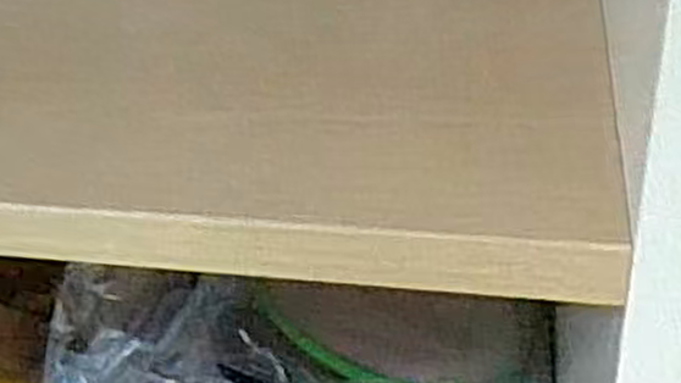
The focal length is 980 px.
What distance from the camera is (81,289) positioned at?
531mm

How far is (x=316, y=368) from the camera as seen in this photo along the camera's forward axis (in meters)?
0.48

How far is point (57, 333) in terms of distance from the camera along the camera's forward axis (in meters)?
0.53

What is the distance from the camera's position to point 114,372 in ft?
1.73

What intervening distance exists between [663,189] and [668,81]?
0.03 metres

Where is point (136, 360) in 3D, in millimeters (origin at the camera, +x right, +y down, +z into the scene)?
(-111, 92, 532)

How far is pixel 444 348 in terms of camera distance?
0.48 meters

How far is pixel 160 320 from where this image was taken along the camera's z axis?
538 millimetres

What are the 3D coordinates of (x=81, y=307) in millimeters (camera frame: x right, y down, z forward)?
(-142, 63, 531)

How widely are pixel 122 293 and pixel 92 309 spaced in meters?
0.02

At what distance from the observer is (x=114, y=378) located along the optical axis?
52.8 cm

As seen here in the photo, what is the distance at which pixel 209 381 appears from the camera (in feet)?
1.75

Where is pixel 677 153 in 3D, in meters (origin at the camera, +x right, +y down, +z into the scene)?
(0.075, -0.009, 0.224)

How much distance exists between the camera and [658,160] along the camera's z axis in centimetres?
22.5
